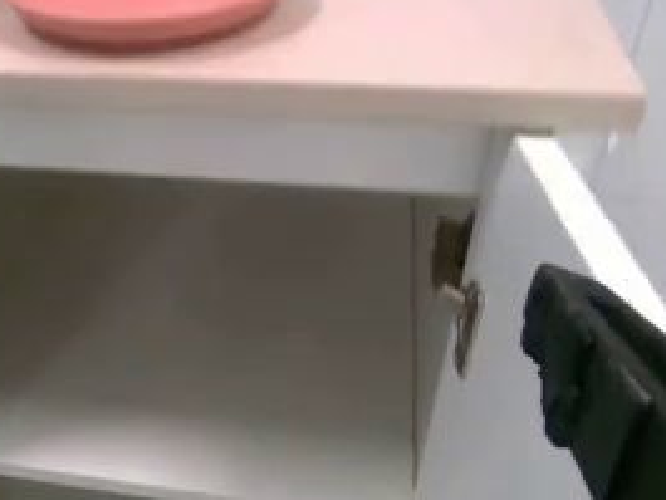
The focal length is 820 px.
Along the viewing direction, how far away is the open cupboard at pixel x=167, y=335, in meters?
0.774
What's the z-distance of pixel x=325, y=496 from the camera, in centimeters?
64.7
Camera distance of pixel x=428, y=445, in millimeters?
560
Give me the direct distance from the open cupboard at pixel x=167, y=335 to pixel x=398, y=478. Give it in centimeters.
25.5
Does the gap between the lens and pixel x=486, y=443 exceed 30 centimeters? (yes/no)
Yes
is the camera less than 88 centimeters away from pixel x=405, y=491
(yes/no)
Yes
